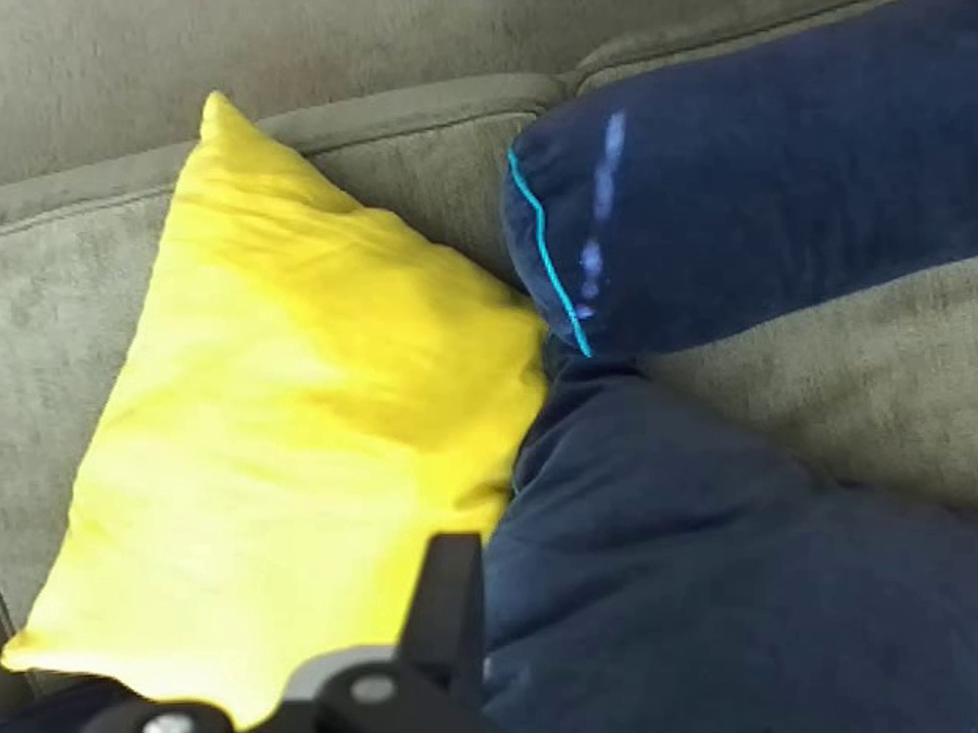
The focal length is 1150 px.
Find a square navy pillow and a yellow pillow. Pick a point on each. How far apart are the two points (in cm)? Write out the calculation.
Square navy pillow: at (765, 625), depth ~ 67.2 cm
Yellow pillow: at (326, 398), depth ~ 73.6 cm
Difference across the image ~ 30.2 cm
Depth difference = 73.6 - 67.2 = 6.4 cm
Straight-line distance = sqrt(difference across the image**2 + depth difference**2) = sqrt(30.2**2 + 6.4**2) = 30.9 cm
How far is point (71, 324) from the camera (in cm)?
87.5
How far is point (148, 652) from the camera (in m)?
0.787
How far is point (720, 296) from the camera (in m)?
0.721
